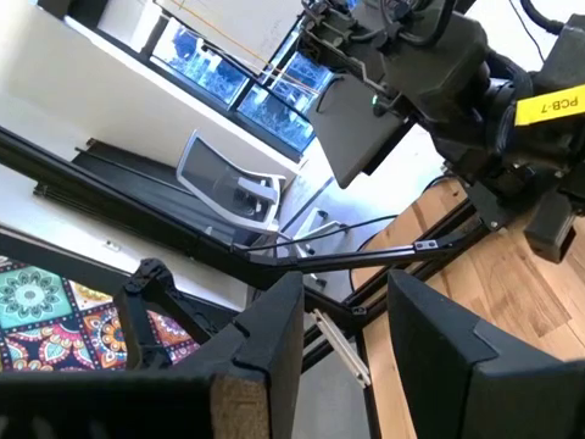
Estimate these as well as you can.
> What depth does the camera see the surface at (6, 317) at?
189.0 cm
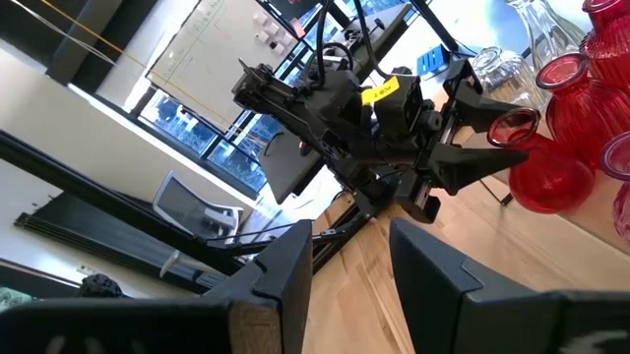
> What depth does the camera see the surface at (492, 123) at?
32.0 cm
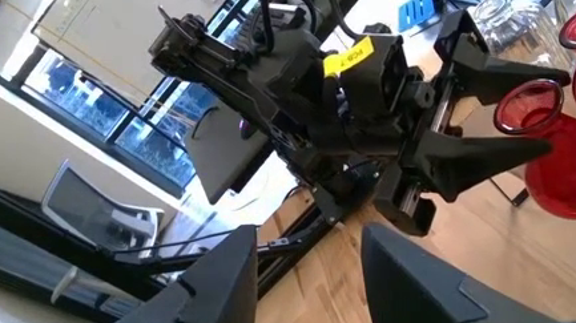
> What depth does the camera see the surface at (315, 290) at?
70.6 cm
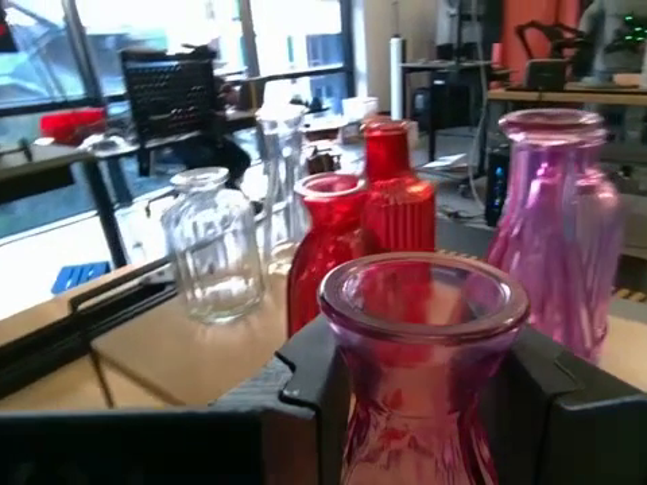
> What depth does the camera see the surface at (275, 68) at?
438.1 cm
